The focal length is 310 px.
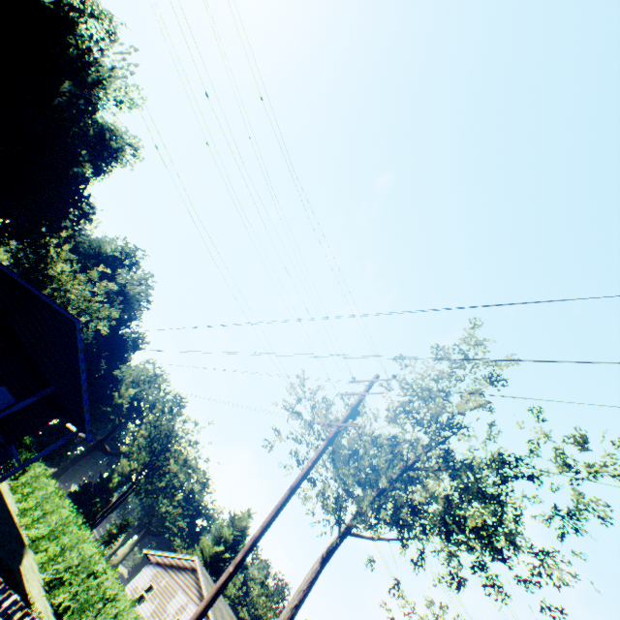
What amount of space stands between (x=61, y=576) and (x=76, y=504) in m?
66.3

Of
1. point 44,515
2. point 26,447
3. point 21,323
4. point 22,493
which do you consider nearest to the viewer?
point 21,323

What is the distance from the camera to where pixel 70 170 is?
40.4 metres

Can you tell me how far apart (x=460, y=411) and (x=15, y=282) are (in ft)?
69.6

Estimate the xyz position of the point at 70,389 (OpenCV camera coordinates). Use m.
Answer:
(-11.95, 3.98, 15.45)

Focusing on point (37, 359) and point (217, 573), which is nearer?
point (37, 359)

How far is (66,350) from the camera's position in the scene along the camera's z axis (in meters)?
15.4

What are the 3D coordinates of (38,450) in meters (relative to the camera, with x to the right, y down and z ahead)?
(-61.09, 31.69, 69.69)

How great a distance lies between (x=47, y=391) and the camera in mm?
14812

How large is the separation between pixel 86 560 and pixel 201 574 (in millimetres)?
12725

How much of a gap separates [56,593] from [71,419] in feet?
25.6

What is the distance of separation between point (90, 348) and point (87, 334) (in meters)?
6.48

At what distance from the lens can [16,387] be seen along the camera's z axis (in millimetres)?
17641

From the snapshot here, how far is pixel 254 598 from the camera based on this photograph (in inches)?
3007

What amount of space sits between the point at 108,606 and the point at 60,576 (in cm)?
367

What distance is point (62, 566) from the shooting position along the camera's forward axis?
16.0m

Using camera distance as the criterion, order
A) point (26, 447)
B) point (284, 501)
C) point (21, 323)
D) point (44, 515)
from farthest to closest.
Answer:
point (26, 447)
point (44, 515)
point (21, 323)
point (284, 501)

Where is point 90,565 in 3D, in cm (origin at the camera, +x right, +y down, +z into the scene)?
(-1106, 1287, 1562)

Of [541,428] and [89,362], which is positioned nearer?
[541,428]

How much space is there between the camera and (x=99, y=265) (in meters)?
65.5

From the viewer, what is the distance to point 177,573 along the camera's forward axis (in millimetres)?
26562

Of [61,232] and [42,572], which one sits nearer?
[42,572]

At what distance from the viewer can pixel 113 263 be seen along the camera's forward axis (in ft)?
225
